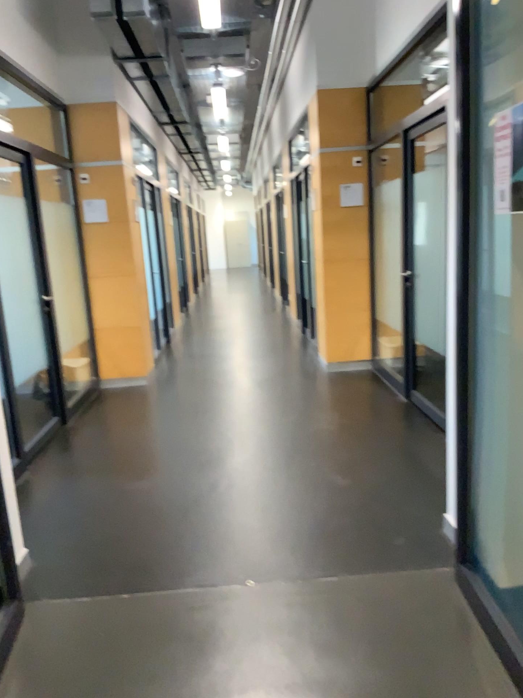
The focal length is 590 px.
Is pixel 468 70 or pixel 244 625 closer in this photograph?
pixel 468 70

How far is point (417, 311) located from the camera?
4.38 meters

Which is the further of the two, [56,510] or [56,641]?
[56,510]

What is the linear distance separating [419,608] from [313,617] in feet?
1.30

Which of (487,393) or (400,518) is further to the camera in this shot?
(400,518)

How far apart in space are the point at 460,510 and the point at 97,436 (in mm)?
2791

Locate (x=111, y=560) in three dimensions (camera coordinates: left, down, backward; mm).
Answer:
(674, 944, -2635)

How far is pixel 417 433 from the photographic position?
4.00 m

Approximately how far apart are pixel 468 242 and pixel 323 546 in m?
1.45

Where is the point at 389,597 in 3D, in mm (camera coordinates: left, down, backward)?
(-492, 955, -2254)

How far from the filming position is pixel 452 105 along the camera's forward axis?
2.18 m

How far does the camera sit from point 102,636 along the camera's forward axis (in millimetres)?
2139

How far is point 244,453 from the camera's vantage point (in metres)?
3.82

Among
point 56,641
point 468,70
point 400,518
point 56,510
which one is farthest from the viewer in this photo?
point 56,510

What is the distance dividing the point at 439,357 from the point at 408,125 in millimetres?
1602

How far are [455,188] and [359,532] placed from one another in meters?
1.58

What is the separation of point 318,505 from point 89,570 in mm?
1157

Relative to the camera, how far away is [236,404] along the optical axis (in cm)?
494

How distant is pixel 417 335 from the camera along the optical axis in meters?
4.40

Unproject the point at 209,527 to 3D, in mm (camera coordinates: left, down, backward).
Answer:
(254, 869, -2872)

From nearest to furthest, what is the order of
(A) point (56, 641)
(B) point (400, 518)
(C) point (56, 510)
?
(A) point (56, 641) → (B) point (400, 518) → (C) point (56, 510)

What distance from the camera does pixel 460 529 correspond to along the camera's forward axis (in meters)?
2.38

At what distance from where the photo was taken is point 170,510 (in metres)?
3.07
